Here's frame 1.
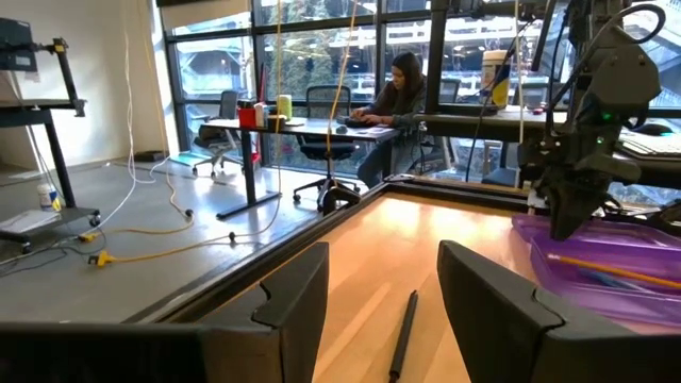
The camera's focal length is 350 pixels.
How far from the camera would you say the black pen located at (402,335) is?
~0.4 m

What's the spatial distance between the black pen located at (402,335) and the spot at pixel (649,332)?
~0.3 m

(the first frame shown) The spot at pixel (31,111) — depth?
~2.1 m

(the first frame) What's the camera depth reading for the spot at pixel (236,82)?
~3.5 m

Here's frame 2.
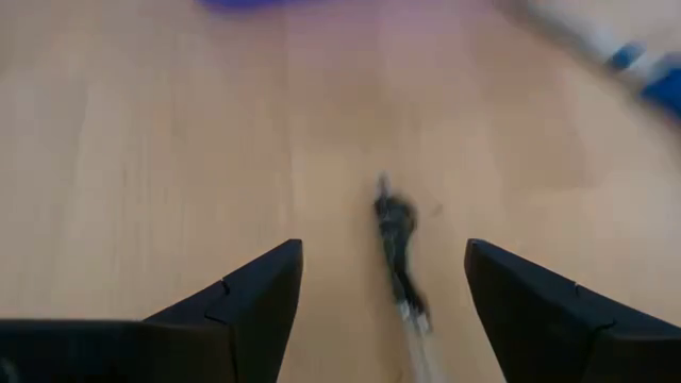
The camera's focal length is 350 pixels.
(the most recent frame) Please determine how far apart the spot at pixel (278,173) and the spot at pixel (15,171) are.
~0.1 m

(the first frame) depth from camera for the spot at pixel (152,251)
~2.1 m

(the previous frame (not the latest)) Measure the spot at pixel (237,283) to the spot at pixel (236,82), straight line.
~3.4 m

